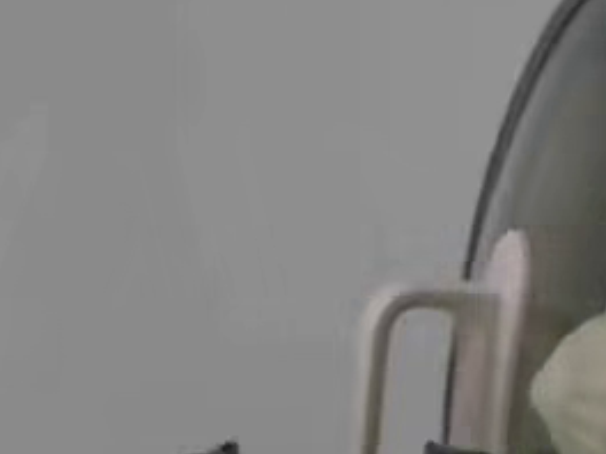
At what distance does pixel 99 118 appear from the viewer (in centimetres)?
55.8

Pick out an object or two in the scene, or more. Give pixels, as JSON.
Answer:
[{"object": "lid handle", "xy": [437, 395]}]

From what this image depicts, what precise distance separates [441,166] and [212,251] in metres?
0.181

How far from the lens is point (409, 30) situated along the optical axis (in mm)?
568

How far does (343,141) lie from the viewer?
56.5cm

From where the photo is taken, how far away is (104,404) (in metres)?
0.557

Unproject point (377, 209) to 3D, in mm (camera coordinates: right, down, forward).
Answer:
(55, -12, 565)

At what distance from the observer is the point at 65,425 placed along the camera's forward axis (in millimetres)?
557

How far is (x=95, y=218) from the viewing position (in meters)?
0.558

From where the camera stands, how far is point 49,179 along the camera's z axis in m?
0.559

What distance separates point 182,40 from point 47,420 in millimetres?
301

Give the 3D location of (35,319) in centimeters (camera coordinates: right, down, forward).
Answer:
(-20.1, 7.0, 55.8)

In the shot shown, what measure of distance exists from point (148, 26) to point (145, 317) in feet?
0.699

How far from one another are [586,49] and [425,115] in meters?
0.301

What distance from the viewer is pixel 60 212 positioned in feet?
1.832
